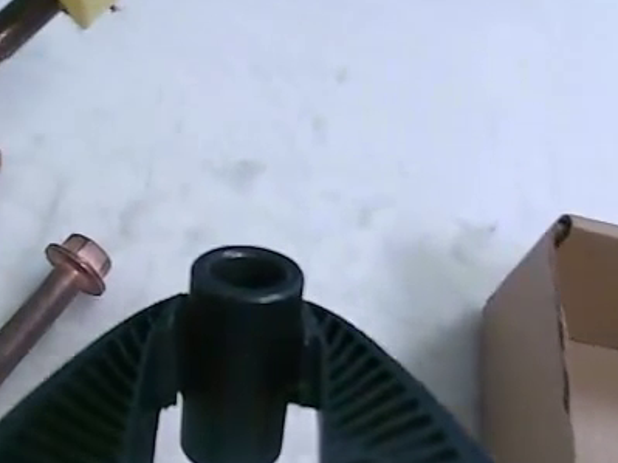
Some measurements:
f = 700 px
does the camera sit more than 90 millimetres from the surface at (x=73, y=217)
(Y/N)
Answer:
Y
Camera-wise, the surface at (x=429, y=293) or the surface at (x=480, y=89), which is closer?
Answer:
the surface at (x=429, y=293)
Is the surface at (x=84, y=149) in front of the surface at (x=527, y=281), as seen from the camera? (Y/N)
Answer:
N
Has the surface at (x=78, y=140) got more than 100 millimetres of space between it and the camera? (Y/N)
Answer:
Y
